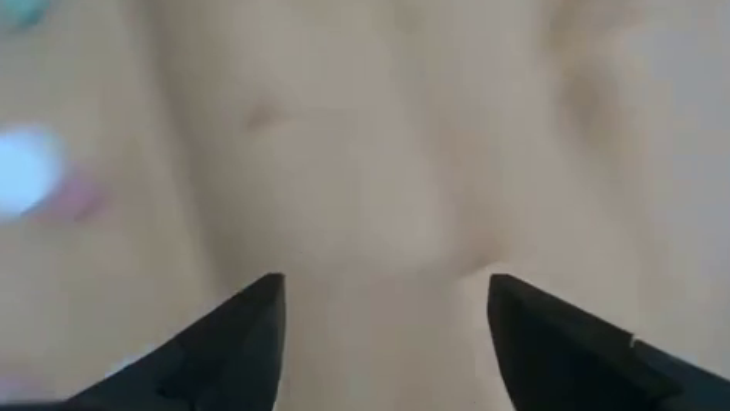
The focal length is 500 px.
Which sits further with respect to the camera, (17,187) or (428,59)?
(428,59)

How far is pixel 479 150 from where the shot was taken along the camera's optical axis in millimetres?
304

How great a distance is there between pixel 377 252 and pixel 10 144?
0.185m

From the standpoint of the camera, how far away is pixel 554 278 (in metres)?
0.309

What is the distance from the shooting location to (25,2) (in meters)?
0.218

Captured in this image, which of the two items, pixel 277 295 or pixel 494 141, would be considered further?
pixel 494 141

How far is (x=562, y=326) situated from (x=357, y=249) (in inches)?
8.20

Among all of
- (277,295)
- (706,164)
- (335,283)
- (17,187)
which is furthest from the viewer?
(706,164)

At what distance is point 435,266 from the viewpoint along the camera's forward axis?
0.295m

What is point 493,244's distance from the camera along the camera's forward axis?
0.303m

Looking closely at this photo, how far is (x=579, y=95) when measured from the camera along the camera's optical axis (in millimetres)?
319

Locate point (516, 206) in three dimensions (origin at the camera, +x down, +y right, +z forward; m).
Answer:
(0.001, 0.092, 0.307)

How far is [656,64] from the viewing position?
33.1cm

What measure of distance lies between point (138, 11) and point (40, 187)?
108mm

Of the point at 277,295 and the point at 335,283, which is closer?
the point at 277,295

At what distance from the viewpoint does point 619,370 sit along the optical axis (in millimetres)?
68

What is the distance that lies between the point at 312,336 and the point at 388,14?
19.2cm

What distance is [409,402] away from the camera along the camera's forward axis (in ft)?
0.942

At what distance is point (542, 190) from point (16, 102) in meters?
0.281

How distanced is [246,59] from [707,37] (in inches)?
11.94

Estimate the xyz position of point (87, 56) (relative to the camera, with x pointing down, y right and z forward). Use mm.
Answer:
(-67, -125, 222)

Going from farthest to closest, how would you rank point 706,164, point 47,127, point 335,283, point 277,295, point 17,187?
point 706,164
point 335,283
point 47,127
point 17,187
point 277,295

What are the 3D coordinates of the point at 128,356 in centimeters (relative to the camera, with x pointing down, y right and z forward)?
(6.7, -10.5, 21.8)
